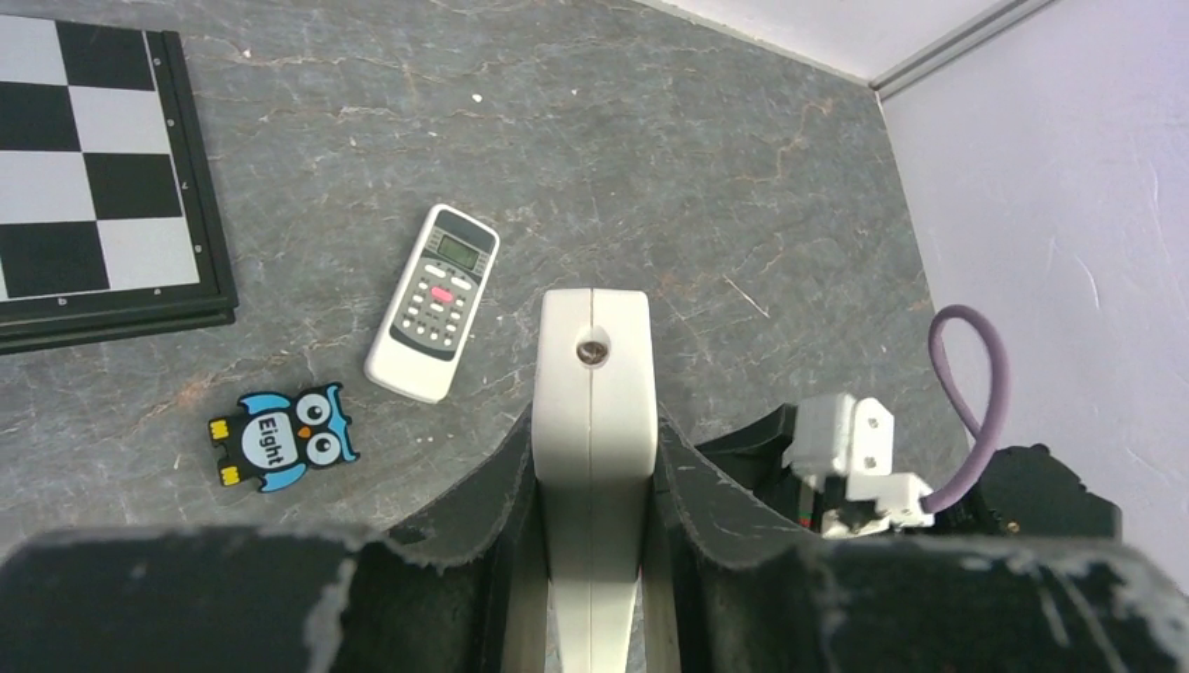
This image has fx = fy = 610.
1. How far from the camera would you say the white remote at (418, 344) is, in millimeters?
The depth is 386 mm.
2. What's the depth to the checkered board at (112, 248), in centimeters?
Roughly 29.0 cm from the viewpoint.
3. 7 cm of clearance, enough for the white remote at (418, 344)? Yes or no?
yes
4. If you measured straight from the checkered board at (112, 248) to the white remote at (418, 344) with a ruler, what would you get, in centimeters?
They're about 16.0 cm apart.
